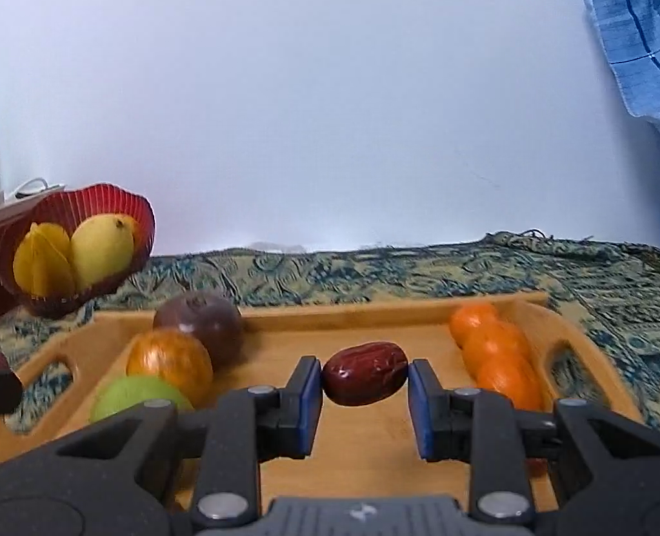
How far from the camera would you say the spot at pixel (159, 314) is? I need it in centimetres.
It's about 32.7 centimetres away.
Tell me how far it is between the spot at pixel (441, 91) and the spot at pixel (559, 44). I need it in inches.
It comes to 7.8 inches.
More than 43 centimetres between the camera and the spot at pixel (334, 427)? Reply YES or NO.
NO
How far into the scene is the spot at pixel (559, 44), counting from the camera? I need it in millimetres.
Looks like 592 millimetres.
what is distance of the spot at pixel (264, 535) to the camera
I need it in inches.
2.1 inches or so.
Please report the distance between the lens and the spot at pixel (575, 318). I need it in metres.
Looks like 0.365 metres.
